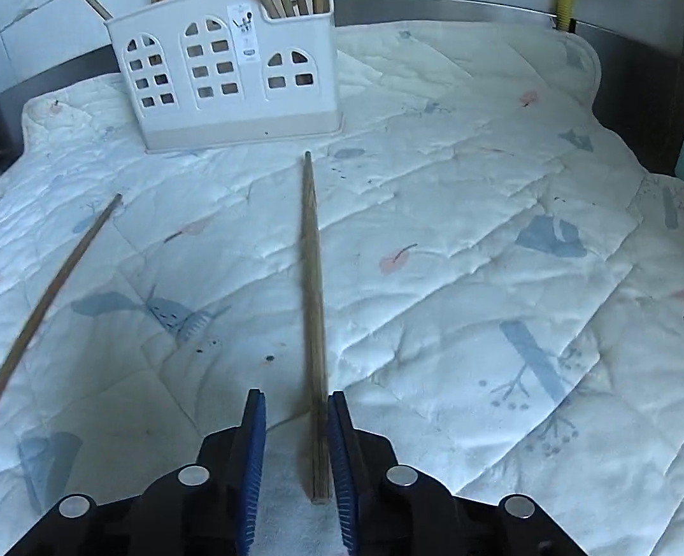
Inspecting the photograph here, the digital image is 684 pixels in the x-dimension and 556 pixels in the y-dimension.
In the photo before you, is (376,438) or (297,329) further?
(297,329)

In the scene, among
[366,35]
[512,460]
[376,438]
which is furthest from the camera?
[366,35]

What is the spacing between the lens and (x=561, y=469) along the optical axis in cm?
11.3

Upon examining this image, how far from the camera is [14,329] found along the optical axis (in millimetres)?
175

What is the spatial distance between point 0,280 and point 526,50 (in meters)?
0.541

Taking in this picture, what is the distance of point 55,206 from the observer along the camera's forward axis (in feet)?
0.927

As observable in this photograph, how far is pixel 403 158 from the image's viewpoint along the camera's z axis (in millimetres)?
281

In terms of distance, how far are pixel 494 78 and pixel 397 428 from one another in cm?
39.6

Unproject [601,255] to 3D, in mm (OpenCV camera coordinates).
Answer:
(151, -15, 191)

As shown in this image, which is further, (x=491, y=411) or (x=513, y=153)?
(x=513, y=153)

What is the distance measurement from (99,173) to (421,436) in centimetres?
35.8

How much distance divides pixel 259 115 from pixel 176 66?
0.085m

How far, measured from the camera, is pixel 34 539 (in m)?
0.043

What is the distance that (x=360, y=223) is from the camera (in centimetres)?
22.2

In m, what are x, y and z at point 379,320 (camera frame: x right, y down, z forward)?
(0.017, 0.018, 0.169)

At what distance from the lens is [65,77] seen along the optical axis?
1.324 ft

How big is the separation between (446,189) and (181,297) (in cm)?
17.4

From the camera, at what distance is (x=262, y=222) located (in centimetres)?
22.9

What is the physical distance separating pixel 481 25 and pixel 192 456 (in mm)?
448

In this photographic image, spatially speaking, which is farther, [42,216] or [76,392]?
[42,216]

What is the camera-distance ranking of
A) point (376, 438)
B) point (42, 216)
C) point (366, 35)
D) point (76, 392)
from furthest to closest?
point (366, 35)
point (42, 216)
point (76, 392)
point (376, 438)

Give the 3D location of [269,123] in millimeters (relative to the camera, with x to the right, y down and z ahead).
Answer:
(-58, -131, 310)

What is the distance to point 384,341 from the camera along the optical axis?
0.161 m
